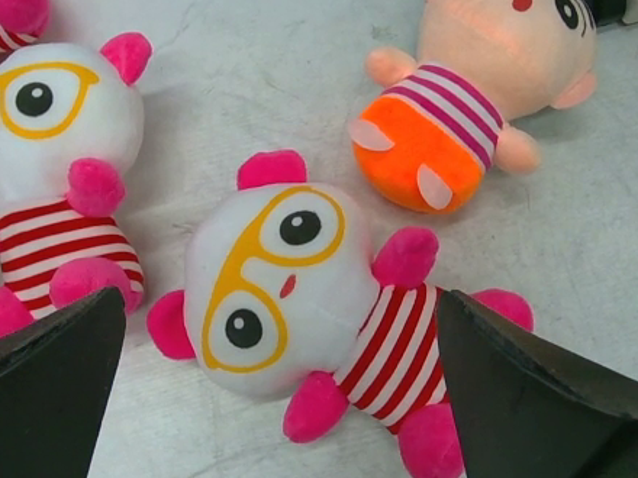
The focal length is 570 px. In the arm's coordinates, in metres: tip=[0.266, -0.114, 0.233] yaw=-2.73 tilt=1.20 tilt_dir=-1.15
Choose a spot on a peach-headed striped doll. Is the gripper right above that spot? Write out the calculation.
Peach-headed striped doll: pixel (505, 47)
Going straight down, the gripper lands at: (304, 358)
Gap right in the picture ≈ 0.111 m
Gap up in the picture ≈ 0.169 m
Picture right, in the arm's axes = (cos(yaw), sin(yaw)) = (cos(-2.73), sin(-2.73)) = (-0.916, -0.400)
Picture up, in the arm's axes = (-sin(yaw), cos(yaw)) = (0.400, -0.916)
Move = gap right × picture right + gap up × picture up = 0.111 × (-0.916, -0.400) + 0.169 × (0.400, -0.916) = (-0.034, -0.199) m
Target = tip + move = (0.266, -0.114) + (-0.034, -0.199) = (0.232, -0.313) m
Distance to move = √((-0.034)² + (-0.199)²) = 0.202 m
Lined up (within 0.02 m)? 0.202 ≥ 0.02, so no
